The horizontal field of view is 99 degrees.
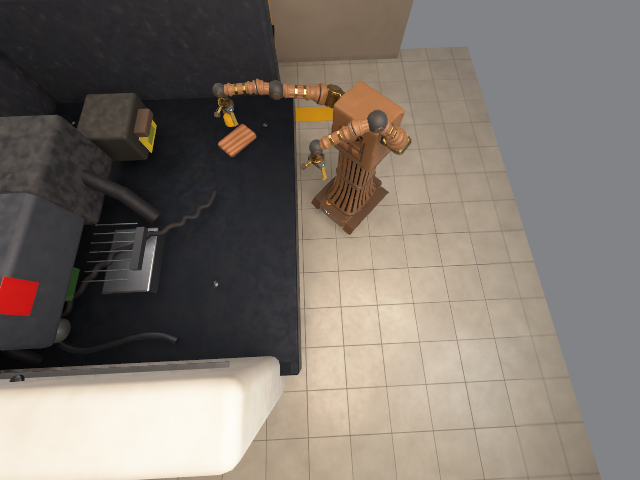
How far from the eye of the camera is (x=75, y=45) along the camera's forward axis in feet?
5.355

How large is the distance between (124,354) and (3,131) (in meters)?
1.214

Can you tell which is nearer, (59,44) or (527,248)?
(59,44)

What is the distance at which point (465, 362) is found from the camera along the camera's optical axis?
210.8 cm

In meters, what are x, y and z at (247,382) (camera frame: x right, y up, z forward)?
(-0.220, -0.432, 0.827)

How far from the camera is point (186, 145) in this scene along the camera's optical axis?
6.216 feet

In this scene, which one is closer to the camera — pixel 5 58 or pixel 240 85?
pixel 240 85

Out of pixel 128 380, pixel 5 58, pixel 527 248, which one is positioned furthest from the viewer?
pixel 527 248

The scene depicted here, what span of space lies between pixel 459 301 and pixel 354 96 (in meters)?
1.788

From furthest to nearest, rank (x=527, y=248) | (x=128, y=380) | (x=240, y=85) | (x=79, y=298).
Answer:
1. (x=527, y=248)
2. (x=79, y=298)
3. (x=240, y=85)
4. (x=128, y=380)

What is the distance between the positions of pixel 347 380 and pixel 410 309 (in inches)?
29.41

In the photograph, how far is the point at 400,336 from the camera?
7.117 feet

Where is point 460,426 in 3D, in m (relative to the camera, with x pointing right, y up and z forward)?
(1.015, -1.347, 1.972)

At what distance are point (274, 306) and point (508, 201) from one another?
7.792 feet

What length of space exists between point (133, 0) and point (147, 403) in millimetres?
1904

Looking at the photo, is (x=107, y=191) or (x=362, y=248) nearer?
(x=107, y=191)

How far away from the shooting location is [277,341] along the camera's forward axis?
4.865 feet

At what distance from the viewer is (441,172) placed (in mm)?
2654

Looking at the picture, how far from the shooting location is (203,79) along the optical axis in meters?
1.887

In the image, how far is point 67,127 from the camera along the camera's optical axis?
4.423 ft

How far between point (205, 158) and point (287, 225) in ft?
2.489

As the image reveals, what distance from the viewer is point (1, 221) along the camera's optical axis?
1138 mm

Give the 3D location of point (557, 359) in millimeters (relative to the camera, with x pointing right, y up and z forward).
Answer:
(1840, -926, 2114)
